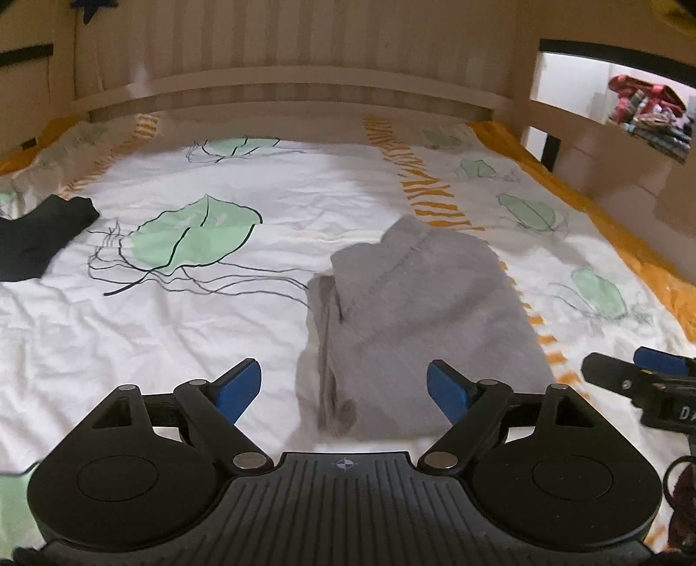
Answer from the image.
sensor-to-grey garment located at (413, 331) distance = 26 centimeters
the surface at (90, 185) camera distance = 59 centimeters
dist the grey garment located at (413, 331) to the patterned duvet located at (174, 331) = 24 centimeters
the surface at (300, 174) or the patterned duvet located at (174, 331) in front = the patterned duvet located at (174, 331)
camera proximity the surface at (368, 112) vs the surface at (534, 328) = the surface at (534, 328)
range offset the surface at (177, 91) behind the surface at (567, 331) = 60 centimeters
